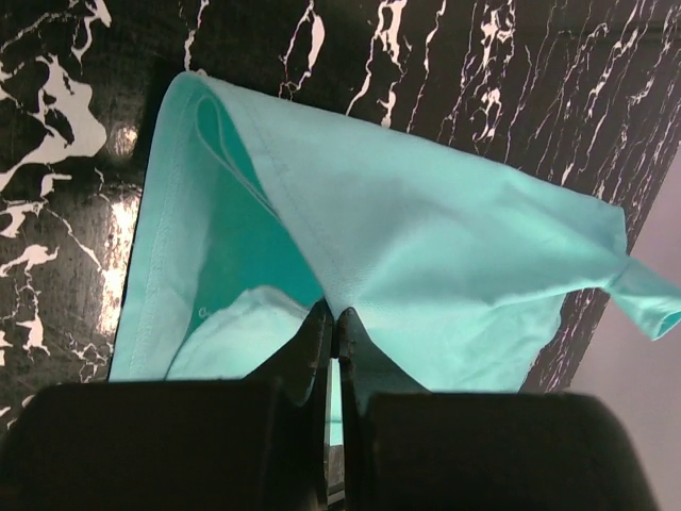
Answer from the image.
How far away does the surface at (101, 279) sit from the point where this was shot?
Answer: around 20.5 centimeters
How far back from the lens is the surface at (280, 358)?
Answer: around 9.2 centimeters
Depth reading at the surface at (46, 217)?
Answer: around 18.1 centimeters
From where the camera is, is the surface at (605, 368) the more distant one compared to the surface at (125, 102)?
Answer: yes
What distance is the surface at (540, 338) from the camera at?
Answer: around 58.0 centimeters
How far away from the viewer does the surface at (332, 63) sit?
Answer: around 24.1 centimeters
